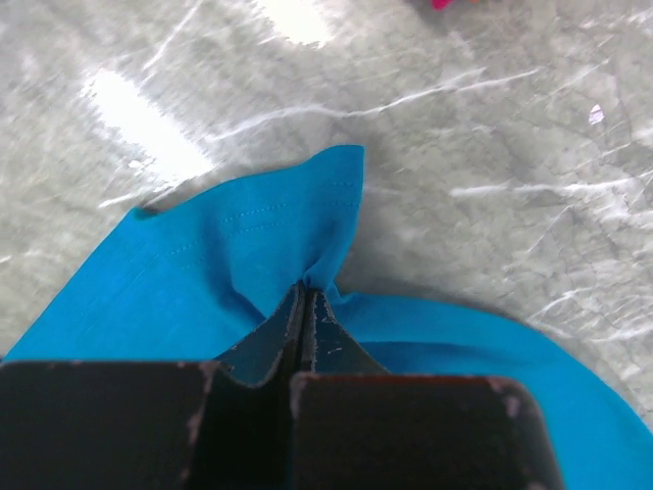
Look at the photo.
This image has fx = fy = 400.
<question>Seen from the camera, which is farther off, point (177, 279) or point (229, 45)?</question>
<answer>point (177, 279)</answer>
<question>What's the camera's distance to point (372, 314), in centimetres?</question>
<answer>18.7 cm</answer>
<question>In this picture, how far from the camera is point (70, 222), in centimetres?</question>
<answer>16.8 cm</answer>
